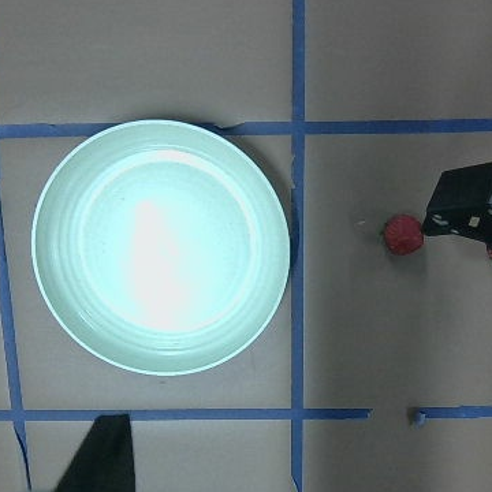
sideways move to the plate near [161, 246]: 0.11 m left.
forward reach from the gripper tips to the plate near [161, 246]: 0.34 m.
